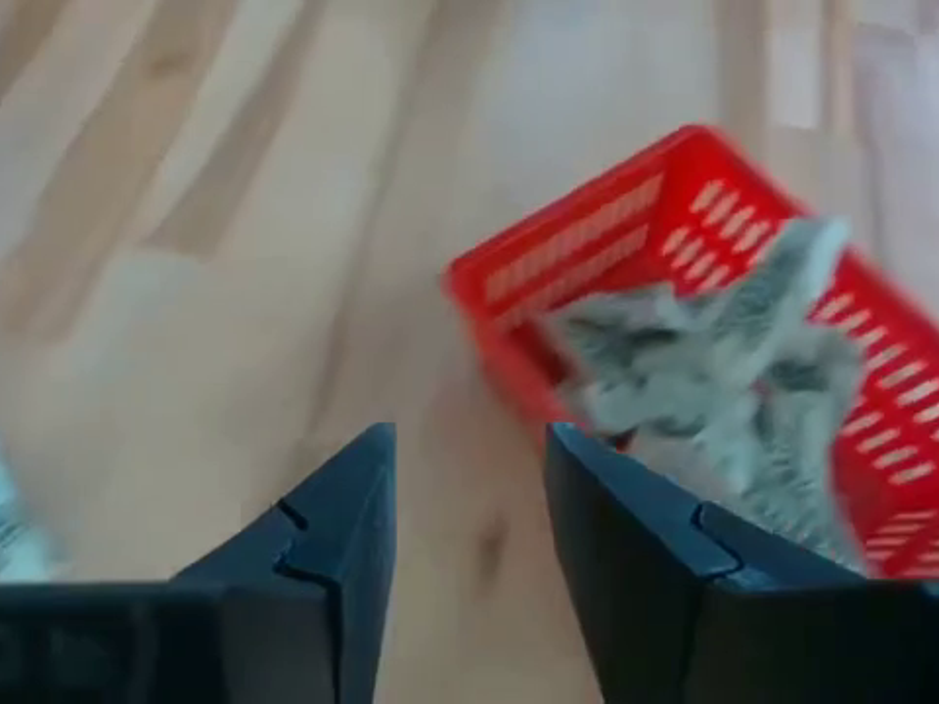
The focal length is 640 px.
In the direction the fingers point, how far is the basket near (898, 409) ahead of the jaws? Use centimetres.
8.6
teleop check: sideways distance from claw to the basket near (898, 409)? Use centimetres.
right by 14.1
